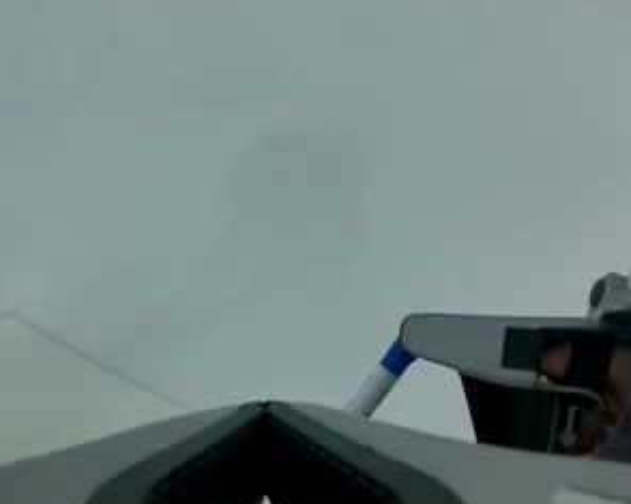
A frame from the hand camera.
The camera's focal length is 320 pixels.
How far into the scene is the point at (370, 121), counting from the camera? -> 585 millimetres
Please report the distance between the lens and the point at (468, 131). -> 601 millimetres
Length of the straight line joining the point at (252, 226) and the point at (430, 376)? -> 421 millimetres
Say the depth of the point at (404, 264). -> 574 millimetres
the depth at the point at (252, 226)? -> 555 millimetres
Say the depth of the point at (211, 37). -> 571 millimetres
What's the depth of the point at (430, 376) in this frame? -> 564 millimetres
